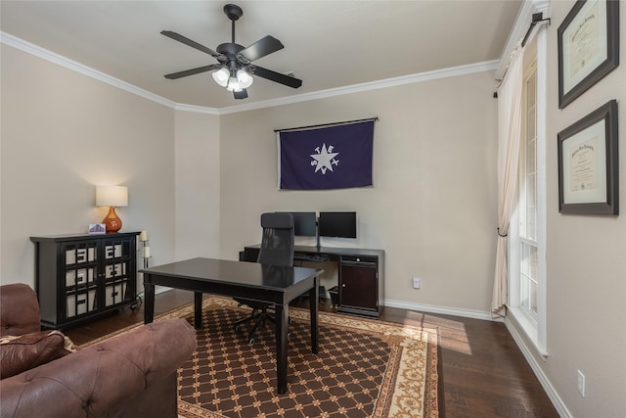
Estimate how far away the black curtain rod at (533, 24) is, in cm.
203.1
